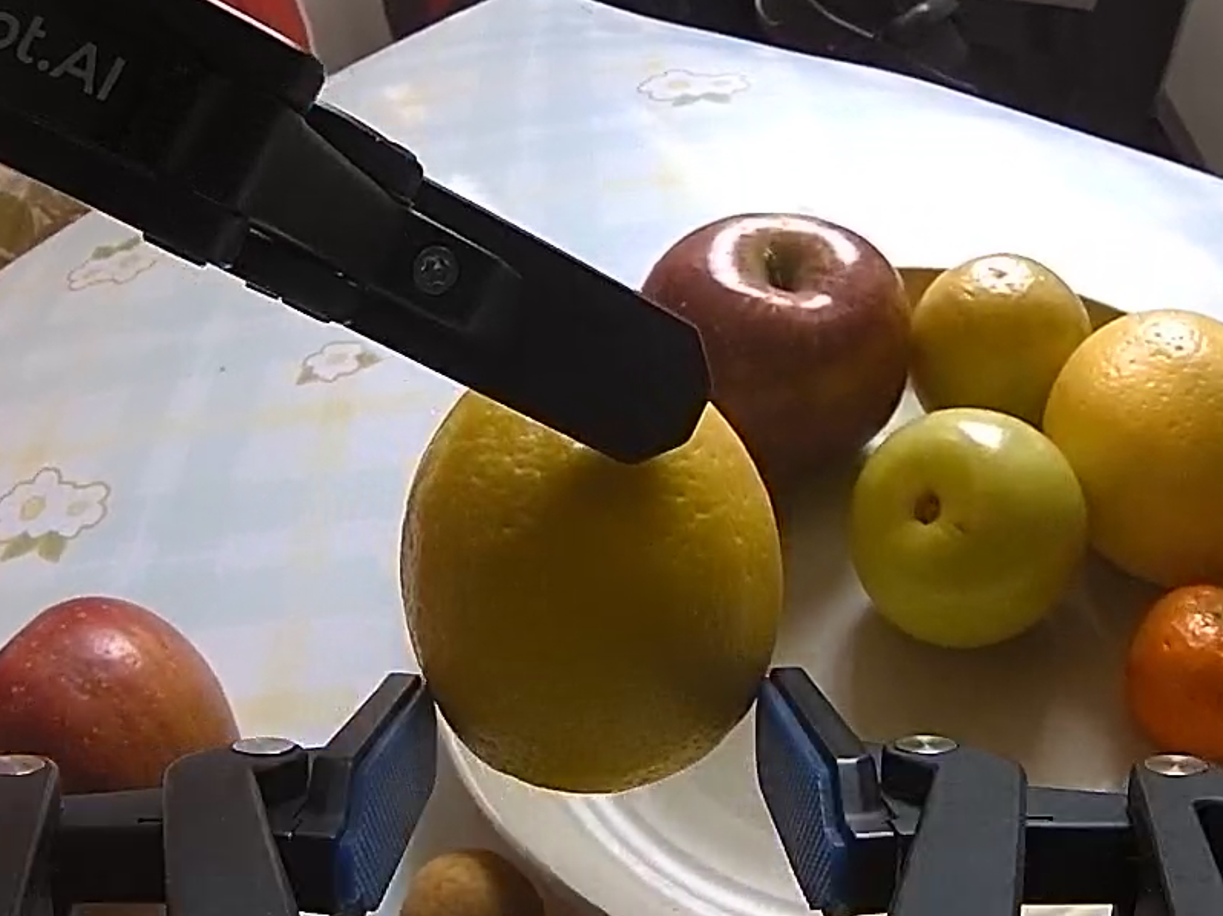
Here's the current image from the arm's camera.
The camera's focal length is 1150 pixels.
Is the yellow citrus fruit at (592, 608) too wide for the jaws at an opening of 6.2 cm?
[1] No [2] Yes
1

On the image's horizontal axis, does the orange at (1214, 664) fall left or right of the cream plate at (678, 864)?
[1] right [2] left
1

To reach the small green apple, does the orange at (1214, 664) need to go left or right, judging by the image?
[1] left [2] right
1

